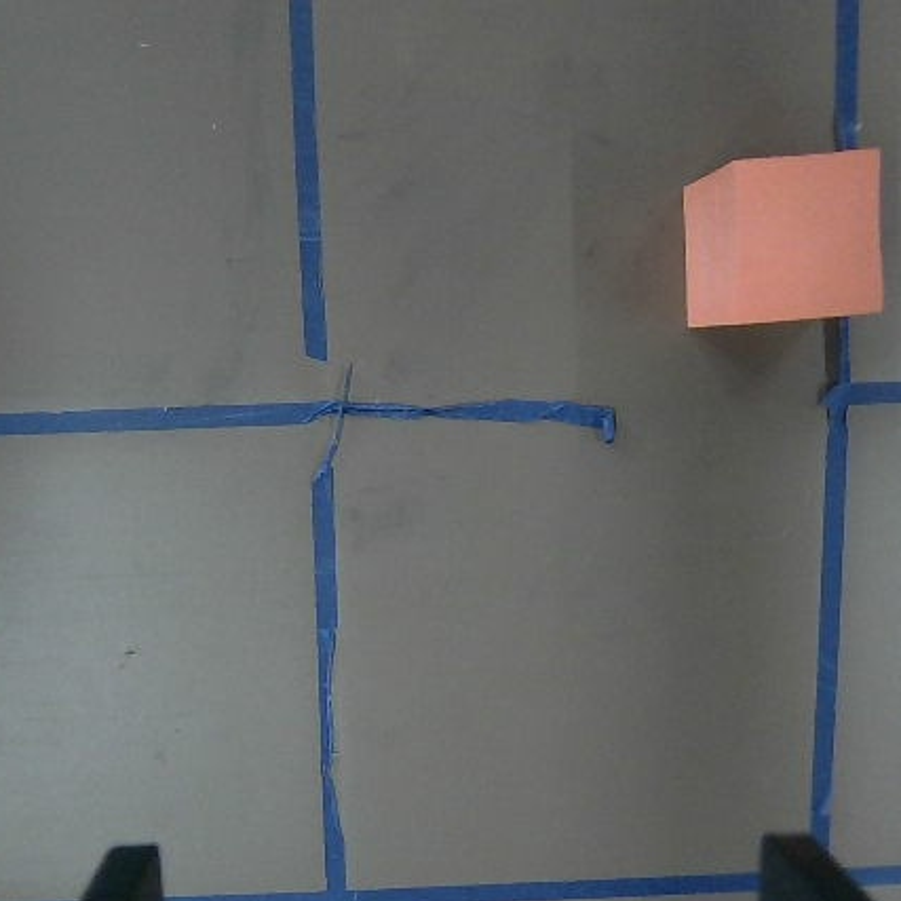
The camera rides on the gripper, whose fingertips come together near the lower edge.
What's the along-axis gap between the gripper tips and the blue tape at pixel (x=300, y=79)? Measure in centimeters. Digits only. 28.4
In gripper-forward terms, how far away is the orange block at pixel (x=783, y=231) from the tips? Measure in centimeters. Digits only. 23.5
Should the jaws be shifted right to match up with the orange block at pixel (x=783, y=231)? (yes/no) yes
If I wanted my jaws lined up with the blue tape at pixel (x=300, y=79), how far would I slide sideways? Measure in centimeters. left by 5.0
